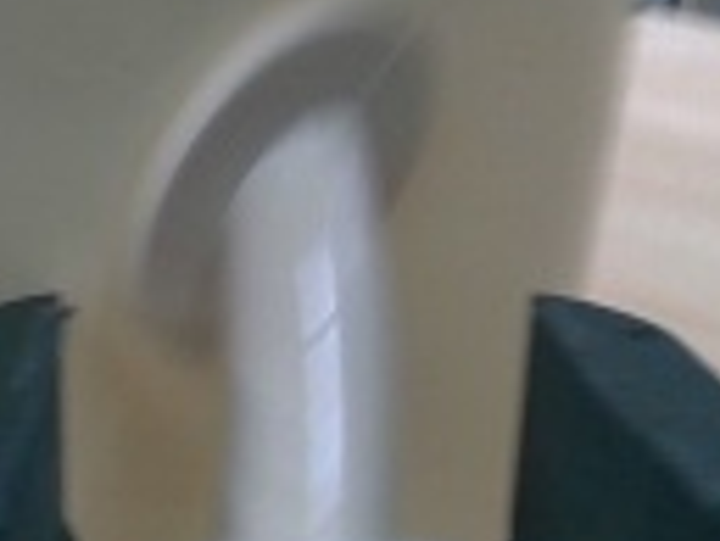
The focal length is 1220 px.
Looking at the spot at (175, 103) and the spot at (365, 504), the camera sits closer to the spot at (365, 504).
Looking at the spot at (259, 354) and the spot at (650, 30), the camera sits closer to the spot at (259, 354).
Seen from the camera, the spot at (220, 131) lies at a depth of 10.2 centimetres.
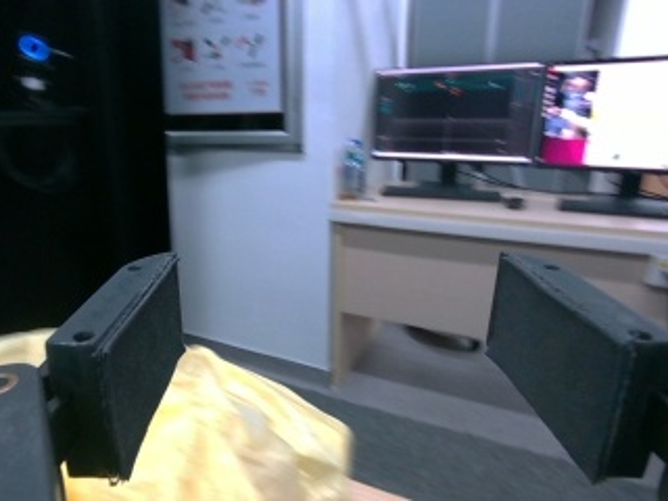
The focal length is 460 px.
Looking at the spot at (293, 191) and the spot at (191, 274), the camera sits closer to the spot at (293, 191).
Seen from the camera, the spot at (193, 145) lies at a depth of 170.1 centimetres.
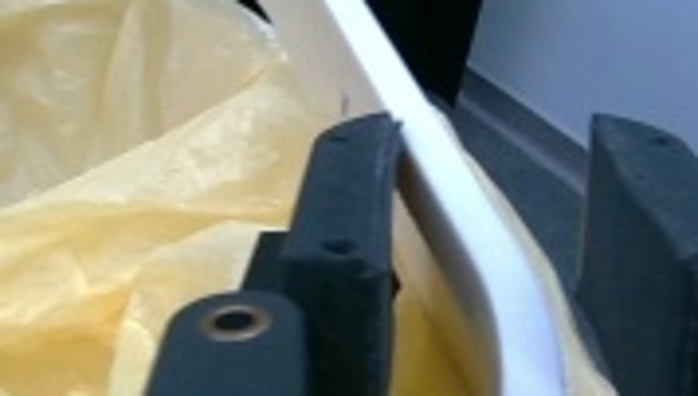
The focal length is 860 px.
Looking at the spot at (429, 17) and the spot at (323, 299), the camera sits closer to the spot at (323, 299).
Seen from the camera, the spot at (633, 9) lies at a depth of 159.6 centimetres.
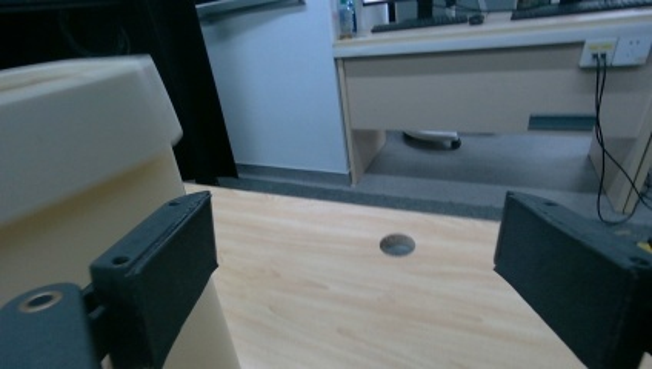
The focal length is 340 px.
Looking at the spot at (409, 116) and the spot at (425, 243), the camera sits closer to the spot at (425, 243).
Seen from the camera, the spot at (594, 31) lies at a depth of 106.2 centimetres.
